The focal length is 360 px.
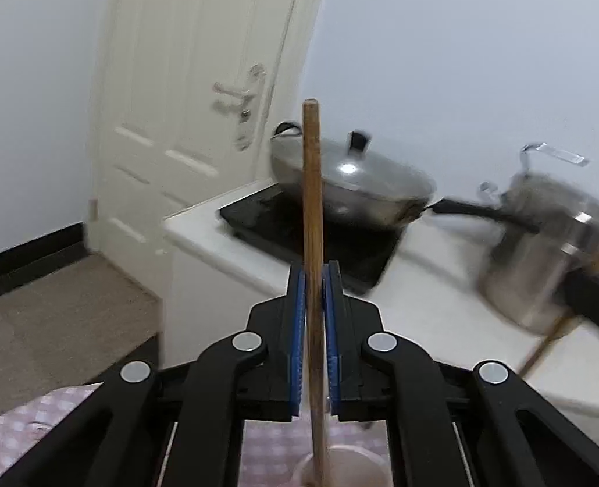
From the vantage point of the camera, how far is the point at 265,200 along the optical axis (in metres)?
0.663

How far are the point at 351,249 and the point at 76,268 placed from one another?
1.446m

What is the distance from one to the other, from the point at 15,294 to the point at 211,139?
3.627 ft

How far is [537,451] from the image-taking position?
0.050 m

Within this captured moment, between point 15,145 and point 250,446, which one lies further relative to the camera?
point 15,145

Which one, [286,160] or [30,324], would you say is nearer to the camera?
[286,160]

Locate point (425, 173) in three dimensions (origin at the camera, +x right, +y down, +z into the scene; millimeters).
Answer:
(311, -166, 835)

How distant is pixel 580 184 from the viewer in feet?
2.203

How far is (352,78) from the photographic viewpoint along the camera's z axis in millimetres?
826

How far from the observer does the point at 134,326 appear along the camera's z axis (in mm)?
1313

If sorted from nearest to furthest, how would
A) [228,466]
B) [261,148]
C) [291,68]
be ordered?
1. [228,466]
2. [291,68]
3. [261,148]

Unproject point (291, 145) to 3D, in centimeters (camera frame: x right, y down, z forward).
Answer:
(-1.5, -18.1, 65.1)

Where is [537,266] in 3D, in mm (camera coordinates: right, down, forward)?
(377, 53, 485)

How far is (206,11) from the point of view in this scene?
0.924m

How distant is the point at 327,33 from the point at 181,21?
53.0 centimetres

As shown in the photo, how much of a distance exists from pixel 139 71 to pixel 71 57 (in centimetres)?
36.6

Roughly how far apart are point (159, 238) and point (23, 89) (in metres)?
0.831

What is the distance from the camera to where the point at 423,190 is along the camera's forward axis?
2.033 ft

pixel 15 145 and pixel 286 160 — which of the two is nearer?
pixel 286 160

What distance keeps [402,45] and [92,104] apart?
128.3 centimetres

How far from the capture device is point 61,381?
37.88 inches

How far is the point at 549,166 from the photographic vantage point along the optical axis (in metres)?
0.695

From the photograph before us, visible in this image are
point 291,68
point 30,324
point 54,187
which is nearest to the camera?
point 291,68
